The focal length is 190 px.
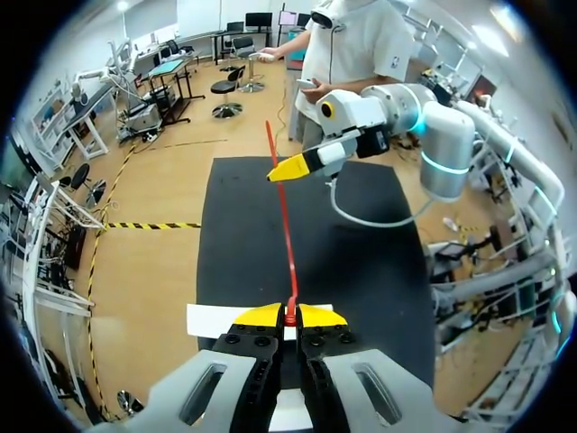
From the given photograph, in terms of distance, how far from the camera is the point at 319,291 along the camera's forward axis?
0.451m

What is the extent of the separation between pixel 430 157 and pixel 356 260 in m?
0.330

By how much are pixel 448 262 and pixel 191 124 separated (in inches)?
108.97

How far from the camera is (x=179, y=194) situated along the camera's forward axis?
136.5cm

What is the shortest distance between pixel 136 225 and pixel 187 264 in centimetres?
63.8

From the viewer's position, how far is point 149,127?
156.7 centimetres

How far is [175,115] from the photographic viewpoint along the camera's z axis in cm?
176.7

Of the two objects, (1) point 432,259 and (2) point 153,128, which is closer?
(1) point 432,259

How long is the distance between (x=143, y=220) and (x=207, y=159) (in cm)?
79.2

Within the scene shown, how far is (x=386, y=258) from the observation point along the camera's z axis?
511mm

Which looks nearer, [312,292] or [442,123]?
[442,123]

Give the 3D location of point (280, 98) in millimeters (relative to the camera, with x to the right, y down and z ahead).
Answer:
(-160, -1628, 2118)

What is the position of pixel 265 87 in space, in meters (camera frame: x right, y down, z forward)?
(-0.401, -1.982, 2.250)

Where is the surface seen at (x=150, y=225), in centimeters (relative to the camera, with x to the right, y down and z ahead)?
(-114.3, 2.3, 121.8)

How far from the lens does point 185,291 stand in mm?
1073

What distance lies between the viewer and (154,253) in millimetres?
1138

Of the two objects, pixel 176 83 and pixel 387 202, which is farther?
pixel 176 83

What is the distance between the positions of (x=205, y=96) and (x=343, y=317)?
2924 mm

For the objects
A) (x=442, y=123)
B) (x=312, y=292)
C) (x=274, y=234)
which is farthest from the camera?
(x=274, y=234)

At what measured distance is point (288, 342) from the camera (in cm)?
38.9

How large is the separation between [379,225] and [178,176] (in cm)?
160.9

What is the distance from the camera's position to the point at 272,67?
8.854 ft

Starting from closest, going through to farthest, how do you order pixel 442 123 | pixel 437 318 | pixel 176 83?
pixel 442 123, pixel 437 318, pixel 176 83
